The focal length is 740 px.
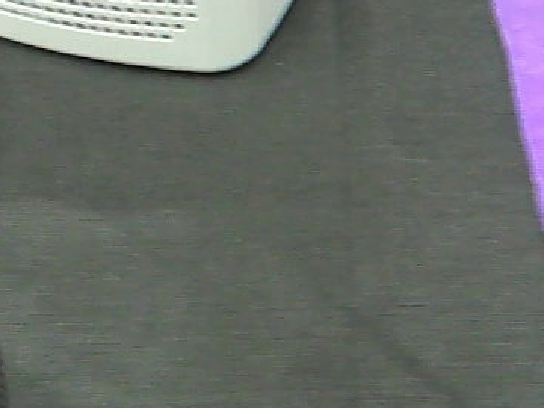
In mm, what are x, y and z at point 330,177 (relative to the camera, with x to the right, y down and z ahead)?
(36, -17, 464)

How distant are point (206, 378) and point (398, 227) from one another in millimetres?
142

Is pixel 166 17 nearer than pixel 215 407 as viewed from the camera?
No

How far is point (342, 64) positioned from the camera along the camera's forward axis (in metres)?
0.527

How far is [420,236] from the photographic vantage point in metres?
0.434

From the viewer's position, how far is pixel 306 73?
0.523 metres

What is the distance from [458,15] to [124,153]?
0.268 m

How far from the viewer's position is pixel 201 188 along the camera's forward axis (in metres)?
0.463

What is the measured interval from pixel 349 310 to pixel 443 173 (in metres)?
0.116

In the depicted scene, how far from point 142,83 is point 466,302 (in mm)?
267

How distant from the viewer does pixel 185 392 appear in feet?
1.252

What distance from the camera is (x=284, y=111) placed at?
0.501 meters

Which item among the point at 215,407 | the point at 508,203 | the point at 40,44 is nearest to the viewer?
the point at 215,407

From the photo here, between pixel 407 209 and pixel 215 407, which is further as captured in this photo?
pixel 407 209

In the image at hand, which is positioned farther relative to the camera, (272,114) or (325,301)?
(272,114)

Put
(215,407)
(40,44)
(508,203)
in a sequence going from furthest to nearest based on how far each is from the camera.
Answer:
1. (40,44)
2. (508,203)
3. (215,407)

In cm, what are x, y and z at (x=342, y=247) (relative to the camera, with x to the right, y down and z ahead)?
(4.1, 2.5, 43.2)

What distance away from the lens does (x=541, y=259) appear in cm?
42.1

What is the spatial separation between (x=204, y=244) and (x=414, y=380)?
0.142m

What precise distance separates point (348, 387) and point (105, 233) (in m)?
0.170

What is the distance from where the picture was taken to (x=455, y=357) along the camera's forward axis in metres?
0.387

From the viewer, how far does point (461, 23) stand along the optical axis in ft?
1.803

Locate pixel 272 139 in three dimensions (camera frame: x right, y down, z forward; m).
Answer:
(0.001, -0.042, 0.485)
